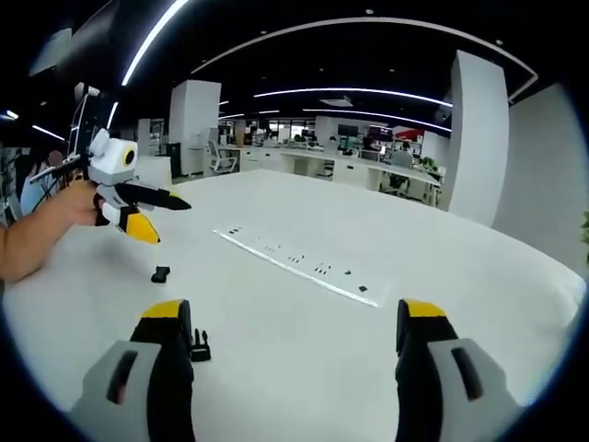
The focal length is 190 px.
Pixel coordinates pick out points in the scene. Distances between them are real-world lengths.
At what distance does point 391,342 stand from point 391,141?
215.59 inches

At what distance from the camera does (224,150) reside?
3132 mm

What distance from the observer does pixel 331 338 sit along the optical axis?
152 millimetres

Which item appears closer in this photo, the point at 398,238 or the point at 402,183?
the point at 398,238

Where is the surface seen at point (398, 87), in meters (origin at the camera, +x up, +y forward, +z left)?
(2.939, 3.100, -2.316)

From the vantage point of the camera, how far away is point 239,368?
0.12 meters

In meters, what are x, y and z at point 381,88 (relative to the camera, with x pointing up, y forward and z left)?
(2.962, 3.308, -1.978)

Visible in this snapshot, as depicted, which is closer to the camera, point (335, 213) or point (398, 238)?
point (398, 238)

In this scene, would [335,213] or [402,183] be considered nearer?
[335,213]

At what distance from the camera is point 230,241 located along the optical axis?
30.1 cm

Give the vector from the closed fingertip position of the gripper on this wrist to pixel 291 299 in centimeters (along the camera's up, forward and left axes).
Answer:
(-3.1, 7.0, 1.4)

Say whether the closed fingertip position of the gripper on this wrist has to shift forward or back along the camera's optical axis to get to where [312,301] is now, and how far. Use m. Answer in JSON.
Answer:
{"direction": "forward", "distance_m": 0.069}

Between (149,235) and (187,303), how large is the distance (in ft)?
0.51

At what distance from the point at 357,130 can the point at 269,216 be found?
5.13 metres

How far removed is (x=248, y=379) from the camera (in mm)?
108

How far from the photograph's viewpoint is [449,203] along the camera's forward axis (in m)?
1.67

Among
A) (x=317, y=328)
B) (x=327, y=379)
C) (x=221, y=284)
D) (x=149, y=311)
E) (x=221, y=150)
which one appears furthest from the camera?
(x=221, y=150)

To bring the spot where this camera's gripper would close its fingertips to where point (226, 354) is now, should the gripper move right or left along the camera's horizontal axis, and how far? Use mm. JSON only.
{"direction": "left", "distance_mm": 68}

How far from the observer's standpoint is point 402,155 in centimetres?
292.6

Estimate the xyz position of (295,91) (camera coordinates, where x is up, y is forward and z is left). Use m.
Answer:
(3.386, 4.308, -0.054)

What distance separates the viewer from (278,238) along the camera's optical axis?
1.053 ft

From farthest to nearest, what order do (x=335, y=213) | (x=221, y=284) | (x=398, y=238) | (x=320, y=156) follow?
(x=320, y=156)
(x=335, y=213)
(x=398, y=238)
(x=221, y=284)

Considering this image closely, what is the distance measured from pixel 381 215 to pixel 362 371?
1.361 feet

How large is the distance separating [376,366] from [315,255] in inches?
7.14

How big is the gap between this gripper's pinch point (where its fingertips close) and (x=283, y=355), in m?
0.06

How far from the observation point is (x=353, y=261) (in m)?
0.27

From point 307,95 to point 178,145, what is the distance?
371.5cm
